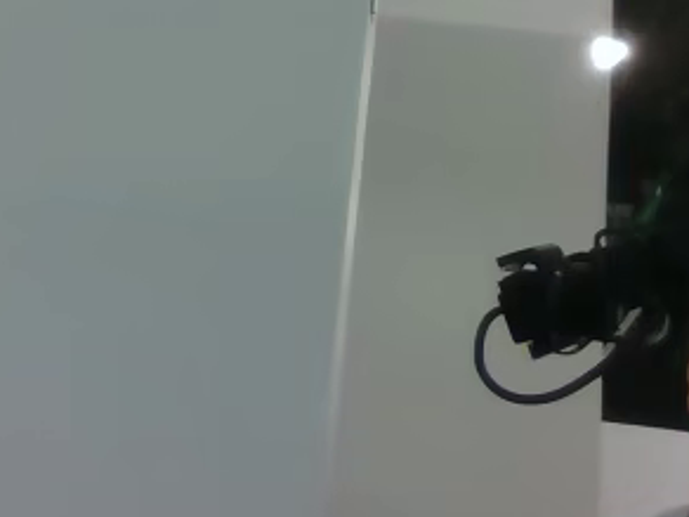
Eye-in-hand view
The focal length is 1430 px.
true distance the point at (506, 8) to the point at (560, 504): 0.68 m
the point at (197, 69) z-depth: 0.85 m
the point at (527, 123) observed depth: 1.87 m
the point at (1, 123) depth from viewpoint: 0.83 m
d(the point at (1, 123), the point at (197, 69)): 0.12 m
